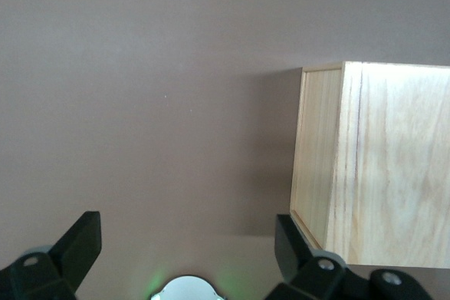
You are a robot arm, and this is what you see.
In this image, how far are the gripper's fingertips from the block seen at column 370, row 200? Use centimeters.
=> Looks like 44.0 centimetres.
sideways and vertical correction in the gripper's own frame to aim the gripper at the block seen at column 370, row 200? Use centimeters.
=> Move 28.3 centimetres right and 10.2 centimetres down.
